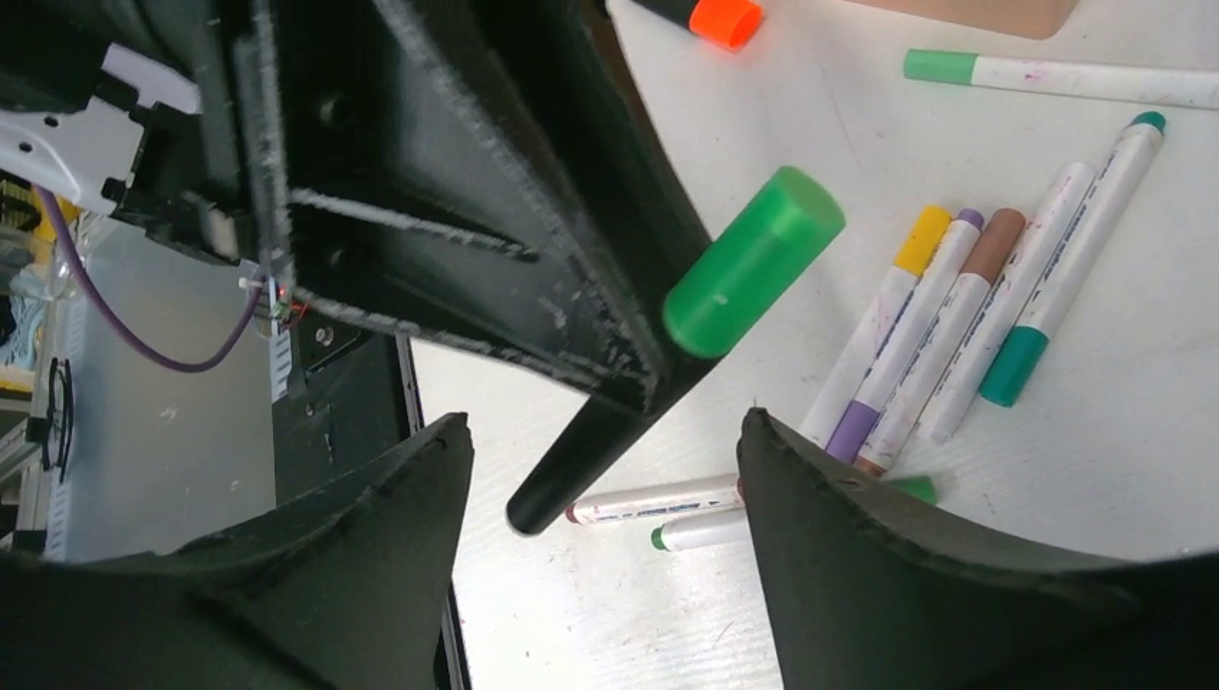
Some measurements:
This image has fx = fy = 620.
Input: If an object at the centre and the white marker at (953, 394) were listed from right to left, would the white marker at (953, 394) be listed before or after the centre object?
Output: before
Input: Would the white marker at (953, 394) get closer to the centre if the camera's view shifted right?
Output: yes
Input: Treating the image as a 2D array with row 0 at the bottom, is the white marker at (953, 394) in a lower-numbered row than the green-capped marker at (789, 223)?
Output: yes
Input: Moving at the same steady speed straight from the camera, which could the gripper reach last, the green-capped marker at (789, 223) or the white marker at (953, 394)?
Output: the white marker
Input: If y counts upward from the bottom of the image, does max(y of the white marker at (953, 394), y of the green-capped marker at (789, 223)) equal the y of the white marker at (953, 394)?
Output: no
